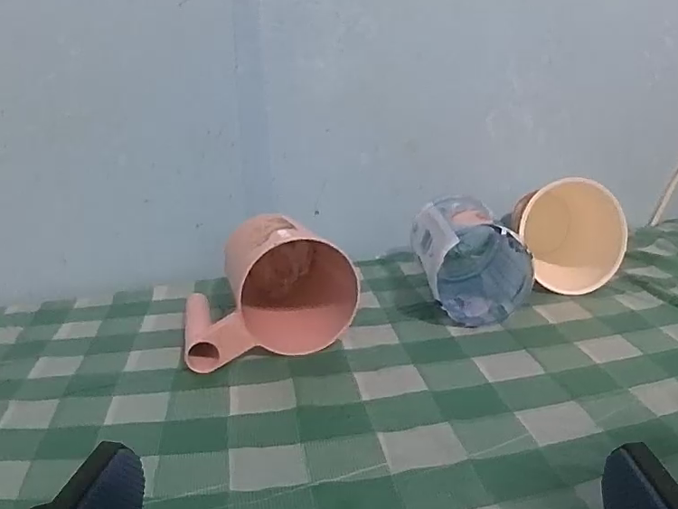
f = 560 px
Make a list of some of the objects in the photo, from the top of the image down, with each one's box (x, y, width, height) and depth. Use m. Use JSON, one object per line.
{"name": "cream paper cup", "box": [512, 177, 116, 119], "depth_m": 0.433}
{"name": "blue transparent plastic container", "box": [410, 196, 123, 131], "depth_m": 0.354}
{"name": "pink plastic cup", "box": [184, 215, 176, 158], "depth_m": 0.391}

